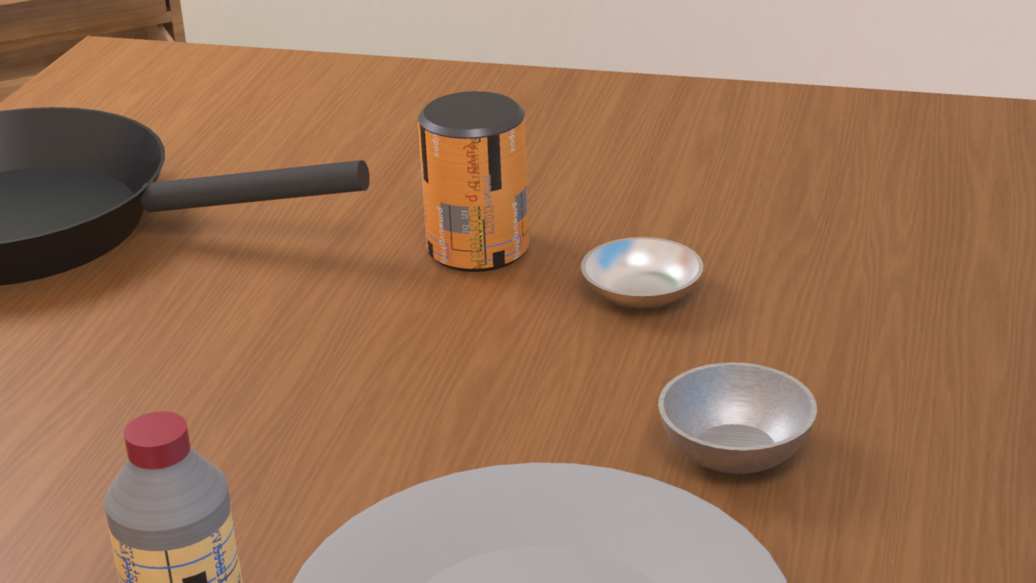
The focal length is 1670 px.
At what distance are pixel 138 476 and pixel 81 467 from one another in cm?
20.8

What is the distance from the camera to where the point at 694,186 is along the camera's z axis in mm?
1289

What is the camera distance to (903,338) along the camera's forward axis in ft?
3.561

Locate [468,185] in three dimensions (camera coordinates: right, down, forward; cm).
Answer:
(-3.4, -7.3, 114.4)

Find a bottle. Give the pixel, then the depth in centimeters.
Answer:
(170,509), 79.6 centimeters

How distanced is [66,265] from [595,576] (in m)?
0.511

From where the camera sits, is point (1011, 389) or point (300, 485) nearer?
point (300, 485)

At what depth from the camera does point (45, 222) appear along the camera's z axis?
1.263 meters

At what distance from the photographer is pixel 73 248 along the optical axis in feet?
3.892

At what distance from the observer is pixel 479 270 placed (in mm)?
1179

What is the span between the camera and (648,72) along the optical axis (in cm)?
322.2

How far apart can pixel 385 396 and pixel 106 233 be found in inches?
11.26

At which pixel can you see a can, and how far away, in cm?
(474, 180), 114.2 cm

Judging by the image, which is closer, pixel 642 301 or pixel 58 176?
pixel 642 301

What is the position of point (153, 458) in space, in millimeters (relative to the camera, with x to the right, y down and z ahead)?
(-173, 79, 792)

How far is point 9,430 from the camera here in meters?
1.028

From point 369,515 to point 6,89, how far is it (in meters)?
1.844

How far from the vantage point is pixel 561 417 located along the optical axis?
101.9cm

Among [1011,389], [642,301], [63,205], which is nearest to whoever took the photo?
[1011,389]
